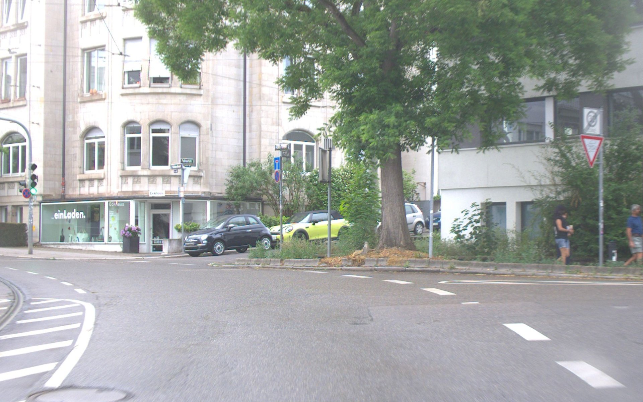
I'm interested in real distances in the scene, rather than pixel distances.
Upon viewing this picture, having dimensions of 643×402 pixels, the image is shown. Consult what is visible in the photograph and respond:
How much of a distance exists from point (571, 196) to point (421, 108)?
29.6ft

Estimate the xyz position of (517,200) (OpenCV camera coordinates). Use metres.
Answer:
(6.16, 0.10, 35.67)

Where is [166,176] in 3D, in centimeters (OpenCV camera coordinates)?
(-663, -90, 4976)

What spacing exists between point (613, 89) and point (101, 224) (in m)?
30.0

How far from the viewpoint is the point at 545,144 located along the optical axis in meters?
35.0

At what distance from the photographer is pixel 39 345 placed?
12.0 metres

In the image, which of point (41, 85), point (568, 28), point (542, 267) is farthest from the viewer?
point (41, 85)

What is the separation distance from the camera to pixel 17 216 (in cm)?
5589

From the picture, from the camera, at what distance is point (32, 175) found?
54238mm

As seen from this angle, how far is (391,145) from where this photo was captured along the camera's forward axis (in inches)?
1040

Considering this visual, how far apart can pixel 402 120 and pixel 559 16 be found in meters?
4.80

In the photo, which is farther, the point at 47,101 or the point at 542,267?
the point at 47,101

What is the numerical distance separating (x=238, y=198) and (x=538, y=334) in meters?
38.3

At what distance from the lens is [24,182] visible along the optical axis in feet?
180

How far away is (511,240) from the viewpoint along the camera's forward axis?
107 ft

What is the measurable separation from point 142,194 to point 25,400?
4145 centimetres

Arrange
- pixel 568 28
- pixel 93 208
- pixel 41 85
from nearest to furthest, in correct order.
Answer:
pixel 568 28 → pixel 93 208 → pixel 41 85

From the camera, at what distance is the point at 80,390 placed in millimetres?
9133

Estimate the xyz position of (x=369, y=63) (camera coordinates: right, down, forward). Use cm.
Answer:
(119, -317, 2745)

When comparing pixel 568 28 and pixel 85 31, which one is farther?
pixel 85 31

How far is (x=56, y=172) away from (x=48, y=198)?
1278 millimetres

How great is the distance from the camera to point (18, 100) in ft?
182
